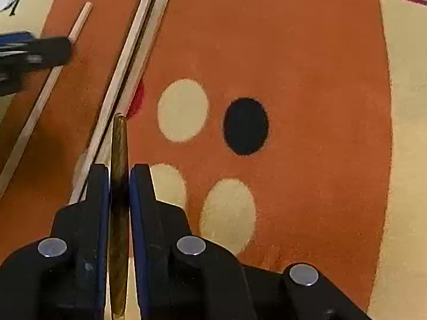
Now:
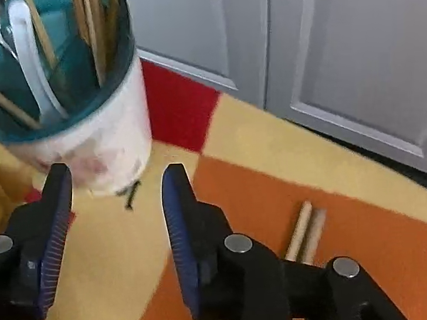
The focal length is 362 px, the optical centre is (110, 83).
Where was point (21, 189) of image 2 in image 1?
out of view
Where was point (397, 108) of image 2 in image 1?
out of view
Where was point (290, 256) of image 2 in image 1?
[141, 12]
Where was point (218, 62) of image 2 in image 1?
out of view
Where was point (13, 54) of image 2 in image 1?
out of view
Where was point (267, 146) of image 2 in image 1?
out of view
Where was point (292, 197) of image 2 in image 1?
out of view
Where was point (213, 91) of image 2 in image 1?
out of view
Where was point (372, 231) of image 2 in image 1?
out of view
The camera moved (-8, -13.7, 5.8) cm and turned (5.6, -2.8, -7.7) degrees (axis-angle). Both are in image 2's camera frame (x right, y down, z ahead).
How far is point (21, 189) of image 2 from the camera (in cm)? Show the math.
Same point in image 1: out of view, so can't triangulate
Depth by eye ≈ 30.6 cm
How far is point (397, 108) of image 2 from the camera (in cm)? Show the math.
Same point in image 1: out of view, so can't triangulate
Depth by eye ≈ 48.9 cm
